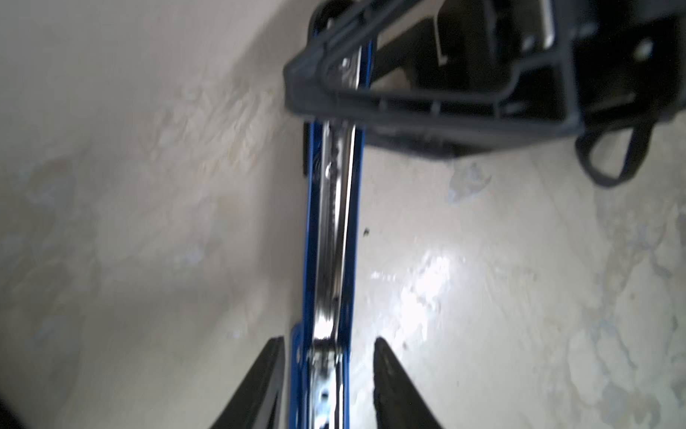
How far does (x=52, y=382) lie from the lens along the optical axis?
0.120 meters

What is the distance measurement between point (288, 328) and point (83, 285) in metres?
0.111

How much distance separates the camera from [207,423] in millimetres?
133

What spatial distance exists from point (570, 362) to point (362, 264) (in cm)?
15.0

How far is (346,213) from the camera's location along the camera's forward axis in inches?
4.80

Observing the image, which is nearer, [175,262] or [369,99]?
[369,99]

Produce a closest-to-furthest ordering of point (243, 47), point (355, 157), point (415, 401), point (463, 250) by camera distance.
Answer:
point (415, 401), point (355, 157), point (243, 47), point (463, 250)

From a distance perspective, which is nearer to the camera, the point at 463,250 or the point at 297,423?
the point at 297,423

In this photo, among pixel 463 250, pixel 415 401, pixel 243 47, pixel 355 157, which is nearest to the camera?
pixel 415 401

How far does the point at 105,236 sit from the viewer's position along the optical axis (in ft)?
0.416

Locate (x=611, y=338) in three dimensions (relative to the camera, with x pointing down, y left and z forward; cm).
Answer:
(7.6, -17.7, 18.0)

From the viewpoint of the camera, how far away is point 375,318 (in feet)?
0.499

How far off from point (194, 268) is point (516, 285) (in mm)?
198

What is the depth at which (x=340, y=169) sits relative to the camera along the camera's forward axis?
0.120 meters

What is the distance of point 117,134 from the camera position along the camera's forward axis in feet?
0.425

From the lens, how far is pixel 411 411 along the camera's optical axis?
0.211 ft

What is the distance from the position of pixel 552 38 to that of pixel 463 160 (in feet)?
0.347

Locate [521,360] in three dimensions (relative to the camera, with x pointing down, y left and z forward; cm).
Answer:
(8.6, -11.2, 16.8)

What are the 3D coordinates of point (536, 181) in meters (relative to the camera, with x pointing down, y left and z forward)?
(-0.021, -0.128, 0.175)

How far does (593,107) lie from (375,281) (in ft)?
0.375

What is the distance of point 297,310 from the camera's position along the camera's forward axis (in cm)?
14.4

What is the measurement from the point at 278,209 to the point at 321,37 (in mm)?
88
